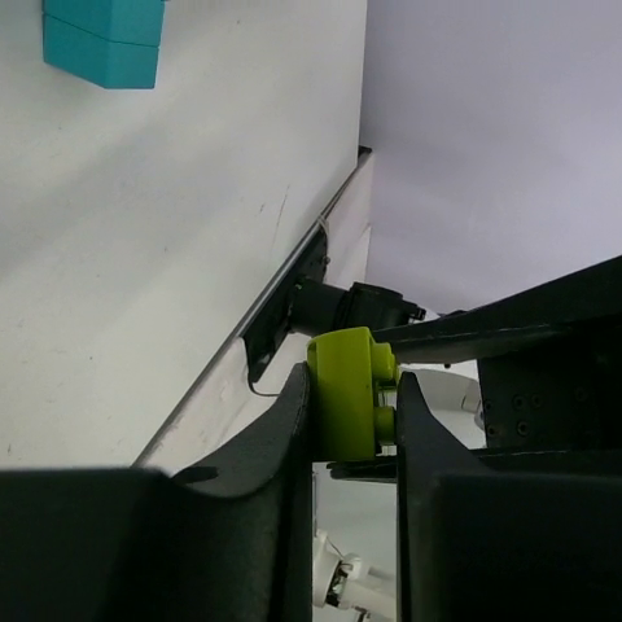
Q1. To move the view from the teal brick at pixel 105,64 over to the lime green lego at pixel 353,368, should the camera pan right or left?
Options: right | left
A1. right

Q2. If this photo were printed as a transparency, would the teal brick at pixel 105,64 appear on the left or right when viewed face-up?
Options: left | right
A2. left

Q3. With depth measured from the camera, does `depth(the lime green lego at pixel 353,368) > depth(the teal brick at pixel 105,64)` hold?
Options: no | yes
A3. no

